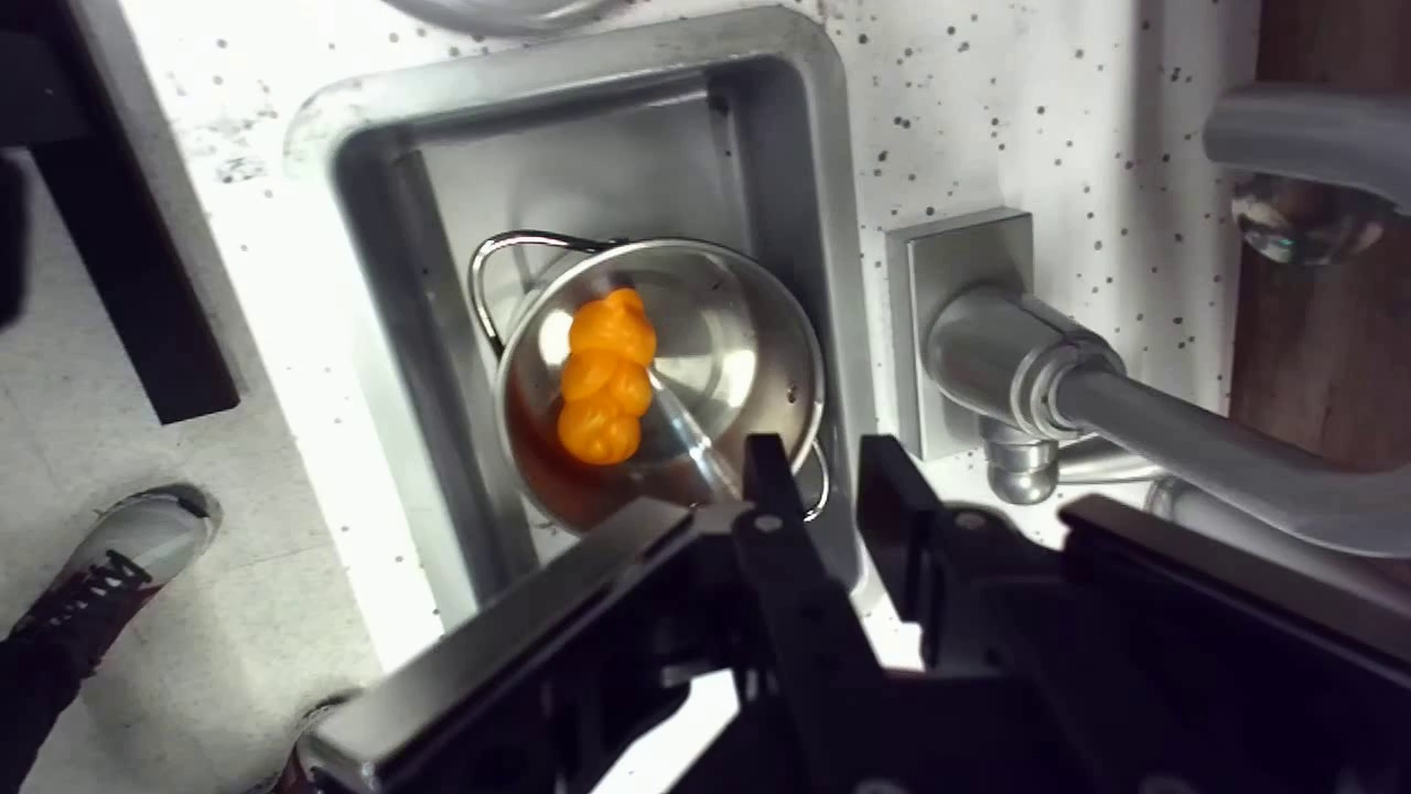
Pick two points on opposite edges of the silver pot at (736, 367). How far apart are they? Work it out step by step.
Physical span: about 12.5 cm
Opposite edges: (496, 383), (821, 366)
Apparent span = sqrt((821 - 496)^2 + (383 - 366)^2) = 325 px
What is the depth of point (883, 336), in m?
0.336
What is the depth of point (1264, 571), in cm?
10.8
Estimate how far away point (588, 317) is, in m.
0.312
